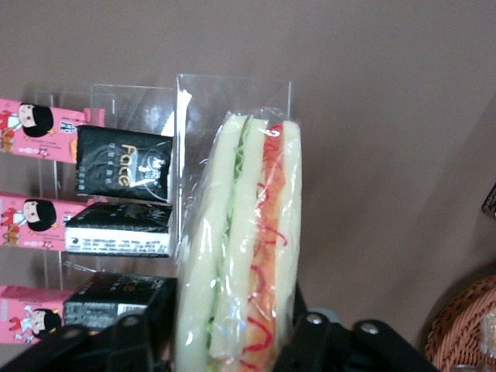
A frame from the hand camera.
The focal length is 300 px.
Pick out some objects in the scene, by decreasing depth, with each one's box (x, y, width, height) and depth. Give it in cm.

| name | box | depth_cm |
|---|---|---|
| clear plastic stand | [174, 74, 119, 172] | 33.7 |
| brown wicker basket | [425, 275, 71, 97] | 33.5 |
| clear plastic stand | [35, 84, 140, 206] | 33.5 |
| pink snack packet | [0, 285, 73, 58] | 29.2 |
| pink snack packet | [0, 192, 88, 59] | 27.9 |
| pink snack packet | [0, 98, 105, 66] | 26.7 |
| black square packet | [76, 126, 97, 76] | 22.4 |
| black square packet | [64, 272, 113, 59] | 21.9 |
| black square packet | [65, 202, 107, 55] | 21.1 |

